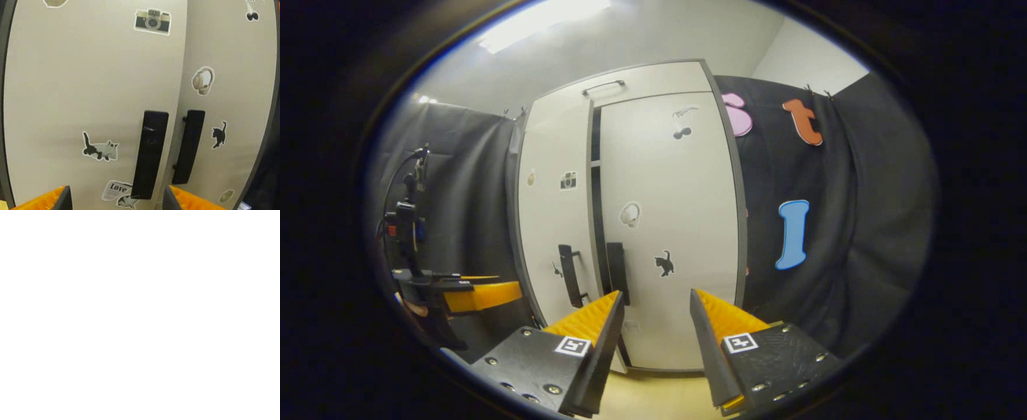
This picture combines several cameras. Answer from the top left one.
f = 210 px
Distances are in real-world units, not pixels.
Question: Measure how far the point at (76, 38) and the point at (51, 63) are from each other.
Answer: About 4.9 centimetres.

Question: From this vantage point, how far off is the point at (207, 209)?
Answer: About 11.5 centimetres.

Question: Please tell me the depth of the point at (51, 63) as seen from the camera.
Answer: About 23.4 centimetres.

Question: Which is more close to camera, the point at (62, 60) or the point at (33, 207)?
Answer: The point at (33, 207).

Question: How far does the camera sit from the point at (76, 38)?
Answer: About 23.4 centimetres.

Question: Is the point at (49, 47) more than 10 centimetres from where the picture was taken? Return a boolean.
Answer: True

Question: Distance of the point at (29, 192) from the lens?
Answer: About 25.4 centimetres.

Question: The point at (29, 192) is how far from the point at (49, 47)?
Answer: About 24.3 centimetres.

